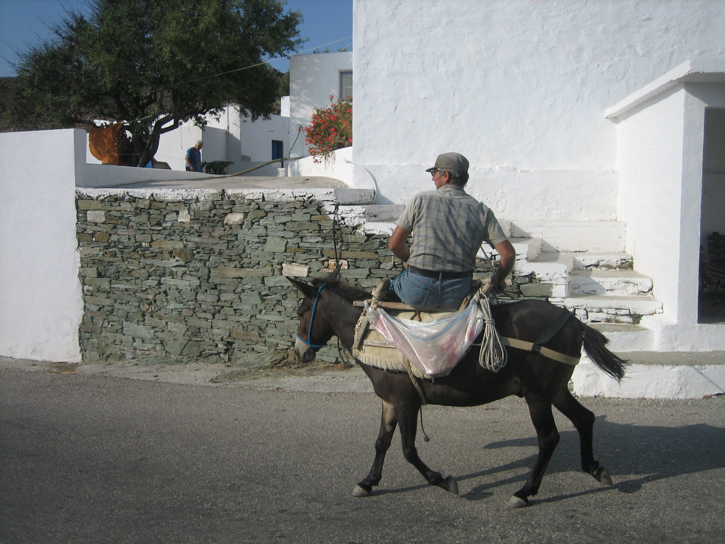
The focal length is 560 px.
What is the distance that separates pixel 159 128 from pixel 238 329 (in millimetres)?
9175

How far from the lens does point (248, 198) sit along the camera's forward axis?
7488 millimetres

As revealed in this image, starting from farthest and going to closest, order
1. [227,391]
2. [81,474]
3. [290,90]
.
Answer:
[290,90] > [227,391] > [81,474]

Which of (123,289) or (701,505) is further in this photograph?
(123,289)

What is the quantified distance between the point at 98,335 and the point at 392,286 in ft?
20.5

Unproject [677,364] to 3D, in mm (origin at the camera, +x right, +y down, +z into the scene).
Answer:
(3073, 898, 5492)

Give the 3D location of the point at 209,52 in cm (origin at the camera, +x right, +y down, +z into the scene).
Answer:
(-368, -526, 1353)

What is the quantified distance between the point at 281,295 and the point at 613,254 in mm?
4454

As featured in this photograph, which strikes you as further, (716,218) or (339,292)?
(716,218)

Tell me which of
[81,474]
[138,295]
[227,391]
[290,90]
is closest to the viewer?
[81,474]

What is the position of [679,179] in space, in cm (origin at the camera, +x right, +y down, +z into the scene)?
(338, -99, 601)

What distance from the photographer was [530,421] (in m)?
5.07

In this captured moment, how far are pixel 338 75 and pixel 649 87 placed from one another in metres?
10.8

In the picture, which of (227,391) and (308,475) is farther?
(227,391)

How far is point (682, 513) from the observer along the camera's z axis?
132 inches

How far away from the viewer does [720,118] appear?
8.05 meters

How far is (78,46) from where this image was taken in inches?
567

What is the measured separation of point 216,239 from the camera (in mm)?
7656

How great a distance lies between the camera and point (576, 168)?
8180 mm

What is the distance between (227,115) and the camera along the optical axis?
21.6m

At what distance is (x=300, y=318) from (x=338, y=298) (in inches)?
12.0

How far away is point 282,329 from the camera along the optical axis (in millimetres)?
7469

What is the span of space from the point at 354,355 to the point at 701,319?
518 cm
